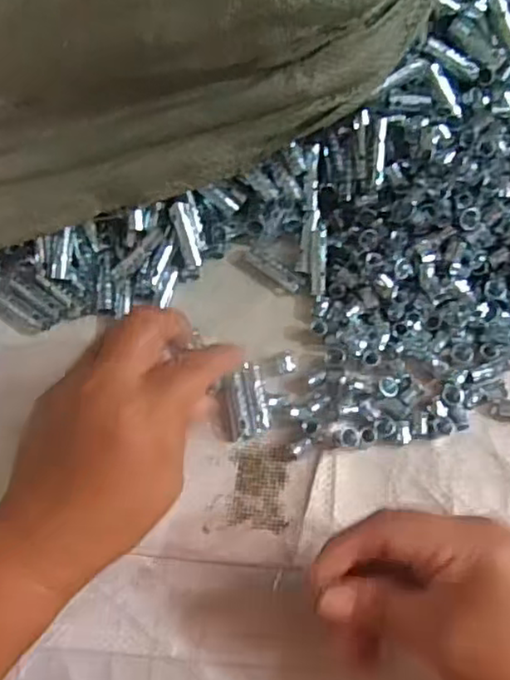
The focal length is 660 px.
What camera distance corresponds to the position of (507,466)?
360mm

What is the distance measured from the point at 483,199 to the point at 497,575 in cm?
20.3

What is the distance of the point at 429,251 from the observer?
371 mm

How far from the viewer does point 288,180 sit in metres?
0.389

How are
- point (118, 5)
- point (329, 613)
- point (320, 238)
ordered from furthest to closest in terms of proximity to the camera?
point (320, 238), point (329, 613), point (118, 5)

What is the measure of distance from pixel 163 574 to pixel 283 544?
6.3cm

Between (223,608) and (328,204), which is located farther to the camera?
(328,204)

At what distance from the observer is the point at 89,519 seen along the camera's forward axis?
0.894 feet

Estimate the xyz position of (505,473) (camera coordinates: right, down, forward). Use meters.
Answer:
(0.137, 0.073, 0.360)

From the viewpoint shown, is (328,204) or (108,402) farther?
(328,204)

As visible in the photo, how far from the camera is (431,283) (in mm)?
365

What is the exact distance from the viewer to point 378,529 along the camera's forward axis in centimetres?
27.9

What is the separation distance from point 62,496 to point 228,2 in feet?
0.691

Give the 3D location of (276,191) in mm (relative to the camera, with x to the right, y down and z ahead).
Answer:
(13, -88, 389)

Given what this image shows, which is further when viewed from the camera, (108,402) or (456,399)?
(456,399)

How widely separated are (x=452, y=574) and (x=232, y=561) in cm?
12.2

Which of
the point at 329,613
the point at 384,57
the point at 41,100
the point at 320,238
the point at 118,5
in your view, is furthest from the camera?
the point at 320,238

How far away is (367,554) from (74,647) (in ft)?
0.522

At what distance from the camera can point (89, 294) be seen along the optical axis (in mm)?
395

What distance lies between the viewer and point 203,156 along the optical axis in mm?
358

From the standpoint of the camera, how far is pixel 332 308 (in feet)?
1.271

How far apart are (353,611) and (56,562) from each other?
126 millimetres

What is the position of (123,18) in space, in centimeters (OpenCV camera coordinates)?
(-5.2, -12.7, 26.1)
